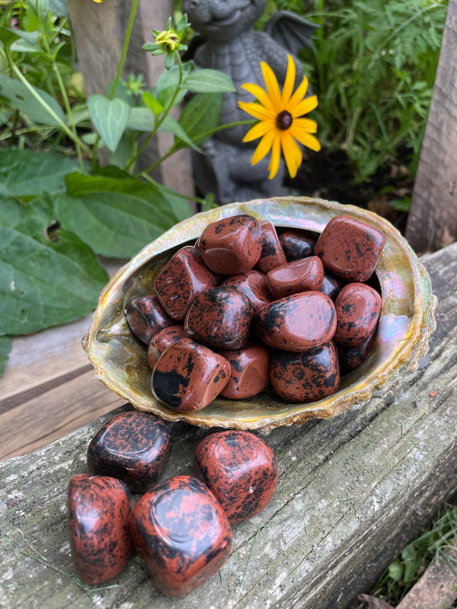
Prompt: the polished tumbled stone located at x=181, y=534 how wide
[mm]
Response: about 28 millimeters

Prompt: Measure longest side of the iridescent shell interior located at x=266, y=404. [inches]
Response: about 5.1 inches

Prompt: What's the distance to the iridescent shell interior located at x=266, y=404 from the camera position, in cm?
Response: about 22.1 centimeters

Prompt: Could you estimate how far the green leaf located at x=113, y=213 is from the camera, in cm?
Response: about 32.9 centimeters

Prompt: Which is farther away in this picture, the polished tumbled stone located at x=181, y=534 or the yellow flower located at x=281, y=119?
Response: the yellow flower

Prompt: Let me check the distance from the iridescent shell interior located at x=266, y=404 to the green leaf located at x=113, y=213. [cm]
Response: about 15.5 centimeters

